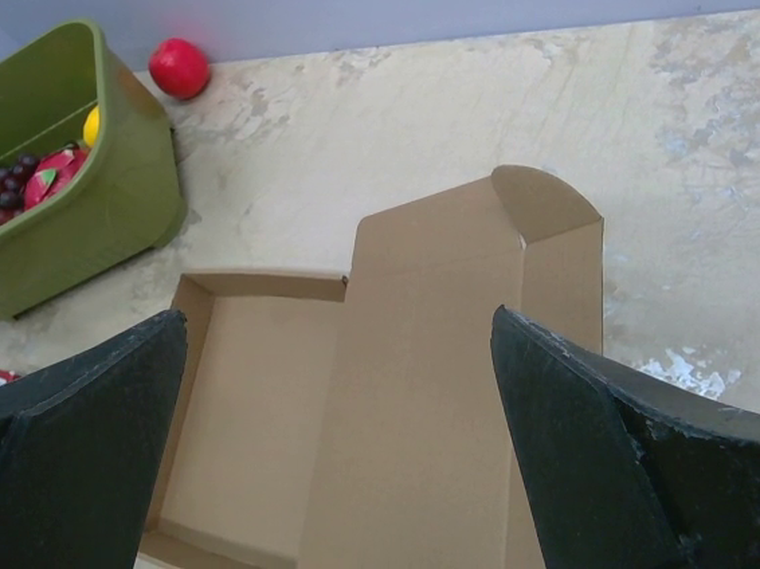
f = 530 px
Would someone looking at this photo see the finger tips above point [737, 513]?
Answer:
yes
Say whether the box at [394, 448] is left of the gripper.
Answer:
no
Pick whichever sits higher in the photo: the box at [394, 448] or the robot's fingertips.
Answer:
the robot's fingertips
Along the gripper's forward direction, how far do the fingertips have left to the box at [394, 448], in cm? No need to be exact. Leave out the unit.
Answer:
5
